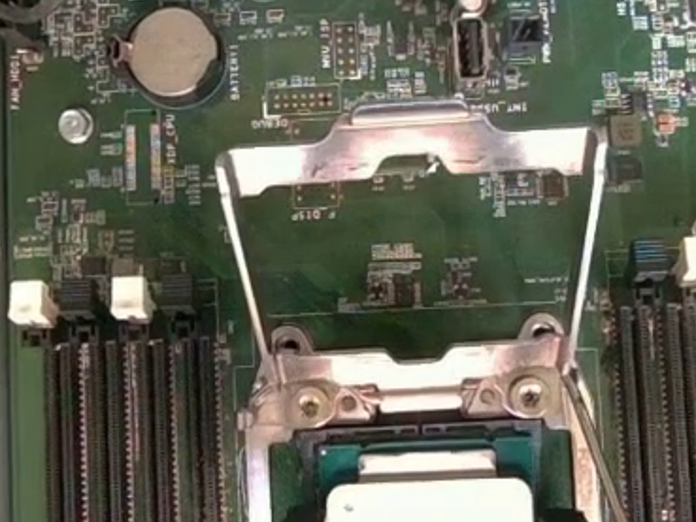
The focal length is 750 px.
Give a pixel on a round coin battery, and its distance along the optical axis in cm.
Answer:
(174, 55), 16.5 cm

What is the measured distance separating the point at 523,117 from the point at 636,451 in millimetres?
77

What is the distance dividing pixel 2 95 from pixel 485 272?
117 millimetres

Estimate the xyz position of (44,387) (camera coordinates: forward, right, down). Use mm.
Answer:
(165, -66, 27)

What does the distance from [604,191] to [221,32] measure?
9.4 centimetres

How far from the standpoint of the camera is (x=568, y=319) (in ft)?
0.532

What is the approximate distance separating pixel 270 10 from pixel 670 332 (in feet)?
0.374

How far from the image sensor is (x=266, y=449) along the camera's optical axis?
0.536 ft

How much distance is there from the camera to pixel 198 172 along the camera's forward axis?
0.170 metres

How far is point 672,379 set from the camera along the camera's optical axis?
0.158 metres

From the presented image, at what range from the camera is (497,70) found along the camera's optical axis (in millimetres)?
167

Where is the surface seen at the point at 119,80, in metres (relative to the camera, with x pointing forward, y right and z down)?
(0.171, -0.052, -0.041)

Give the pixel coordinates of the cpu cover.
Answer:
[410, 146]

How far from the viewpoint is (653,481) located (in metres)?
0.158

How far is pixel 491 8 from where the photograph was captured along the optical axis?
16.8cm

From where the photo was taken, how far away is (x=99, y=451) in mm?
165
